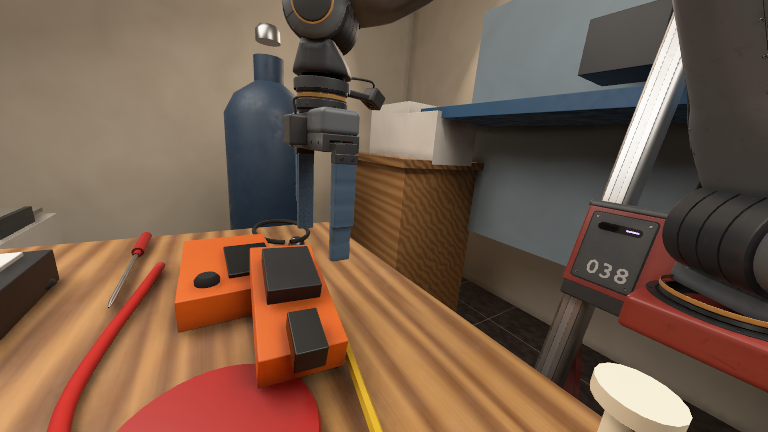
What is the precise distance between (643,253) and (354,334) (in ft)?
1.740

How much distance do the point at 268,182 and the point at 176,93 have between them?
138.4 centimetres

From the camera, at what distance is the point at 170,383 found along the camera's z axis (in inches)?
12.50

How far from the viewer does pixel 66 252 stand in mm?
612

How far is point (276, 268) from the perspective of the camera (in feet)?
1.268

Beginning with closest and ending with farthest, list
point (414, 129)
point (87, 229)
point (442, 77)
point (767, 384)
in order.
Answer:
point (767, 384) < point (414, 129) < point (87, 229) < point (442, 77)

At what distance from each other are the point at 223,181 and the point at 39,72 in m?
1.054

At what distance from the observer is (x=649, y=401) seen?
0.143 metres

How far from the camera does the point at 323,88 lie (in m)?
0.319

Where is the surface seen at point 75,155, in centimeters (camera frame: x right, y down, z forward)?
(-190.0, -37.3, 168.6)

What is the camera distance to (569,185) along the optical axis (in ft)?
3.741

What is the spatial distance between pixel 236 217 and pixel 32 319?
2.634 feet

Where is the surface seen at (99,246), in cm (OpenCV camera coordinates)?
(-68.1, 7.3, 65.5)

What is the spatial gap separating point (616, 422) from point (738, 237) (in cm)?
32.7

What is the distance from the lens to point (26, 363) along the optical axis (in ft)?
1.076

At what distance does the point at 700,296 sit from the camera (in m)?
0.400

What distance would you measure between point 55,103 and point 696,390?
365.0 cm

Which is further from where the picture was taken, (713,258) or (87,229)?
(87,229)

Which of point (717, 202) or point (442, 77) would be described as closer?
point (717, 202)

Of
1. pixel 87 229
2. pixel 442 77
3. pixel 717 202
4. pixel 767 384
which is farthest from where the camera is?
pixel 442 77

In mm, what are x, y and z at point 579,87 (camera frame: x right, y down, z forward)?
(776, -510, 1087)

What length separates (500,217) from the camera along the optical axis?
4.658 ft
